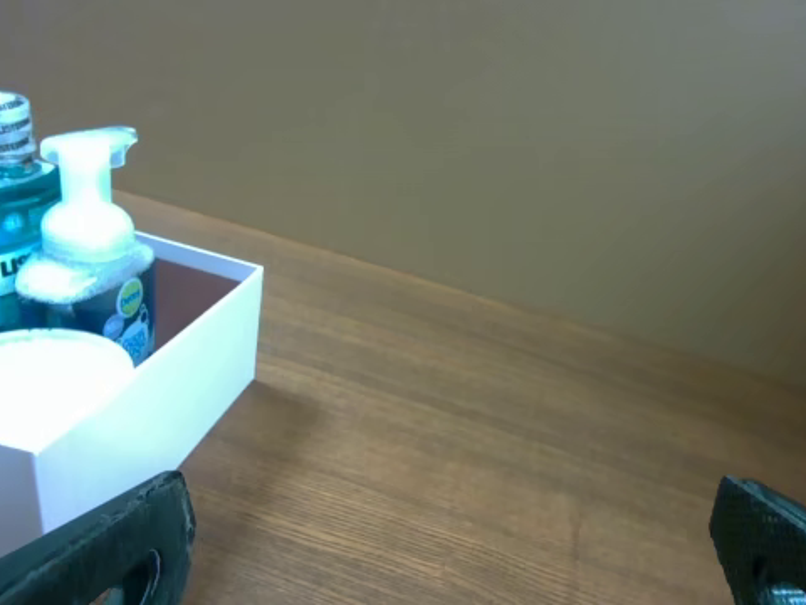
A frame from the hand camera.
[request] Tell me which is closer to the gripper: the box located at (x=10, y=489) or the bottle located at (x=86, y=279).
A. the box
B. the bottle
[reply] A.
